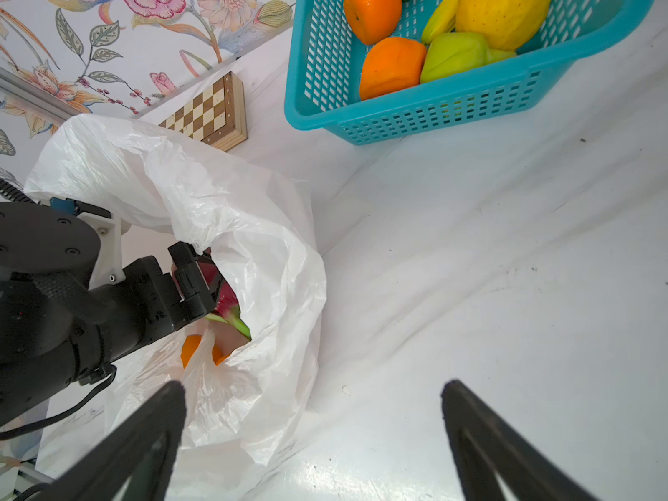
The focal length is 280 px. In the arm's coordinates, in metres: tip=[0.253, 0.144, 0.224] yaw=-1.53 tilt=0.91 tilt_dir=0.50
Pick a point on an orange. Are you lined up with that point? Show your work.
Orange: pixel (394, 59)
Where the gripper would land if lowered vertically: (415, 357)
Error right in the picture ~ 0.023 m, after correcting for the viewing angle (in raw pixels, the point is left of the landing spot)
Error up in the picture ~ 0.267 m
Picture right, in the arm's axes = (cos(yaw), sin(yaw)) = (cos(-1.53), sin(-1.53)) = (0.041, -0.999)
Picture up, in the arm's axes = (-sin(yaw), cos(yaw)) = (0.999, 0.041)
Move = error right * picture right + error up * picture up = 0.023 * (0.041, -0.999) + 0.267 * (0.999, 0.041) = (0.268, -0.012) m
Target = tip + move = (0.253, 0.144) + (0.268, -0.012) = (0.521, 0.132) m
Length of the move = sqrt(0.268**2 + (-0.012)**2) = 0.268 m
Lined up (within 0.02 m)? 0.268 >= 0.02, so no
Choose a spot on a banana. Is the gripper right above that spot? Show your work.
Banana: pixel (441, 21)
Where the gripper would land if lowered vertically: (415, 357)
Error right in the picture ~ 0.073 m
Error up in the picture ~ 0.329 m
Picture right, in the arm's axes = (cos(yaw), sin(yaw)) = (cos(-1.53), sin(-1.53)) = (0.041, -0.999)
Picture up, in the arm's axes = (-sin(yaw), cos(yaw)) = (0.999, 0.041)
Move = error right * picture right + error up * picture up = 0.073 * (0.041, -0.999) + 0.329 * (0.999, 0.041) = (0.332, -0.059) m
Target = tip + move = (0.253, 0.144) + (0.332, -0.059) = (0.585, 0.085) m
Length of the move = sqrt(0.332**2 + (-0.059)**2) = 0.337 m
Lined up (within 0.02 m)? 0.337 >= 0.02, so no
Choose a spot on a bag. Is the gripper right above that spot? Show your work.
Bag: pixel (180, 188)
Where the gripper would land if lowered vertically: (415, 357)
Error right in the picture ~ -0.121 m
Error up in the picture ~ 0.115 m
Picture right, in the arm's axes = (cos(yaw), sin(yaw)) = (cos(-1.53), sin(-1.53)) = (0.041, -0.999)
Picture up, in the arm's axes = (-sin(yaw), cos(yaw)) = (0.999, 0.041)
Move = error right * picture right + error up * picture up = -0.121 * (0.041, -0.999) + 0.115 * (0.999, 0.041) = (0.110, 0.126) m
Target = tip + move = (0.253, 0.144) + (0.110, 0.126) = (0.363, 0.270) m
Length of the move = sqrt(0.110**2 + 0.126**2) = 0.167 m
Lined up (within 0.02 m)? 0.167 >= 0.02, so no
